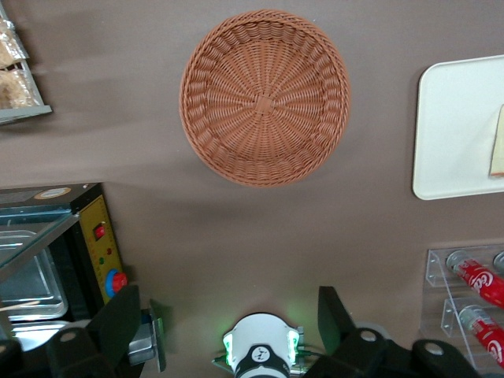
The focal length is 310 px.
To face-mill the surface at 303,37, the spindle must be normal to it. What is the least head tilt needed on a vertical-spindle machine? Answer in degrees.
61
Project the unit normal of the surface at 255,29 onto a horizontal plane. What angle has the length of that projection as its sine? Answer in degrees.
62
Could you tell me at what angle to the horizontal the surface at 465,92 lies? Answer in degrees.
0
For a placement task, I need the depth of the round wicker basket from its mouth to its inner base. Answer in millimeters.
44
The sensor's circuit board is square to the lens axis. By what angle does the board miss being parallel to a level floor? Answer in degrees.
20
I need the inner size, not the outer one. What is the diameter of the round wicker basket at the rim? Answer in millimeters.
274
